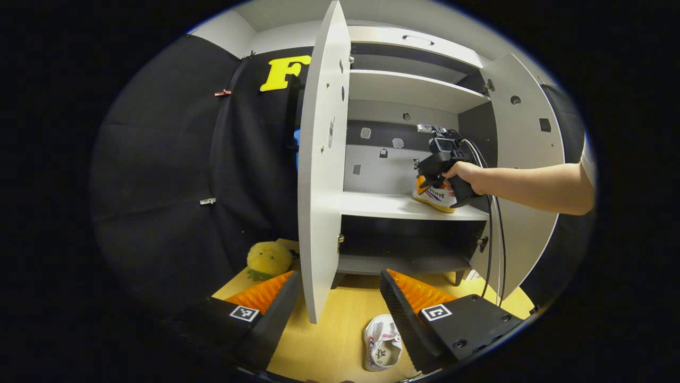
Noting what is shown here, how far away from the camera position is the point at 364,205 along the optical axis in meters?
0.468

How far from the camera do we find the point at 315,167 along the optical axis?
18.2 centimetres

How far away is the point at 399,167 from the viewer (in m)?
0.649

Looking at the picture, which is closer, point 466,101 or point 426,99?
point 466,101

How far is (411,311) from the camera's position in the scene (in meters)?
0.072

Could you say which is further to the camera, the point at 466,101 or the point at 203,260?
the point at 203,260

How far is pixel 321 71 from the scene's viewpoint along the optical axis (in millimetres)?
147

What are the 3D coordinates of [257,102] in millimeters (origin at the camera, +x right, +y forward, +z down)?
(-459, 743, -581)

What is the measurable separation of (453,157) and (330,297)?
0.554 m

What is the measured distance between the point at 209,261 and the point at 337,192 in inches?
35.85

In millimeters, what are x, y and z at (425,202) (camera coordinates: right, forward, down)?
(282, 506, 35)

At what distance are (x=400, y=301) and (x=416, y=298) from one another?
0.040ft

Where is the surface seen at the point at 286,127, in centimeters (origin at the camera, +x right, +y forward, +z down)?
(-26.6, 75.7, -37.0)

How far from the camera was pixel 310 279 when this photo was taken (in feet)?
0.641

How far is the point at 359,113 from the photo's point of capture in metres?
0.622

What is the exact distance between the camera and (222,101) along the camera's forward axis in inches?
27.36

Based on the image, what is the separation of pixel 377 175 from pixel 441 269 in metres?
0.464

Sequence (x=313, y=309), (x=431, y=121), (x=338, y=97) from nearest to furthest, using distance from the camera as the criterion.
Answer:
(x=313, y=309), (x=338, y=97), (x=431, y=121)

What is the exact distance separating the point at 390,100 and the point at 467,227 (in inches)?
25.06

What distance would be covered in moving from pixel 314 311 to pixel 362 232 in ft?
1.613

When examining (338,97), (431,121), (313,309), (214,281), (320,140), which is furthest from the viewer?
(214,281)

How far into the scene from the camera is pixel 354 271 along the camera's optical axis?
0.429 meters
